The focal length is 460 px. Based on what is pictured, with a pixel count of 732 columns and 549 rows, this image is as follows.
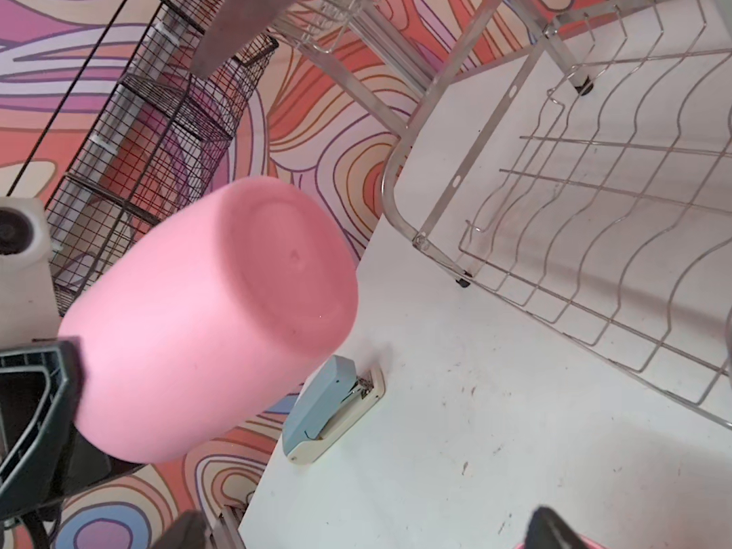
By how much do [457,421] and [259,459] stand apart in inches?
16.36

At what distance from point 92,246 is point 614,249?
1.892 ft

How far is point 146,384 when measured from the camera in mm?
145

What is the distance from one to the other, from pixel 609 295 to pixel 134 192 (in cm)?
54.7

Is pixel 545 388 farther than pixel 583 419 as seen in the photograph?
Yes

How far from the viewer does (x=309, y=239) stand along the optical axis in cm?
15.0

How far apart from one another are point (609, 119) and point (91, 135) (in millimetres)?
567

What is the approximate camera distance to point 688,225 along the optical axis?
1.119 ft

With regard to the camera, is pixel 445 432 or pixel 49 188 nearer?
pixel 445 432

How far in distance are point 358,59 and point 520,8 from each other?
363mm

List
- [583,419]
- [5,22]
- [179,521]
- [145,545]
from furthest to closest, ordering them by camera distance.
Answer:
[145,545] → [5,22] → [583,419] → [179,521]

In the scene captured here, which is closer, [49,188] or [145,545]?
[49,188]

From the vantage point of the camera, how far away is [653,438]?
298 millimetres

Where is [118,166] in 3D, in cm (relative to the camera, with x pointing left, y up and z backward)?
(31.0, 12.6, -56.2)

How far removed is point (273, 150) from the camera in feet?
2.247

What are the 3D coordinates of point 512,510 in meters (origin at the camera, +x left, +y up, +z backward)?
(-0.110, -0.169, -0.348)

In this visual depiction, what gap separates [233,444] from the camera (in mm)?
695

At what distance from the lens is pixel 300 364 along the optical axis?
136 mm

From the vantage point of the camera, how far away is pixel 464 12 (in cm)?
65.2

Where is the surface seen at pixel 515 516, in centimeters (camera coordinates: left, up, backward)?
(-11.2, -17.0, -34.4)

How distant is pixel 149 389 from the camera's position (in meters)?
0.145

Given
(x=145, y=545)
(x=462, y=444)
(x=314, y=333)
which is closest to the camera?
(x=314, y=333)

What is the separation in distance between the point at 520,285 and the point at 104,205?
498mm
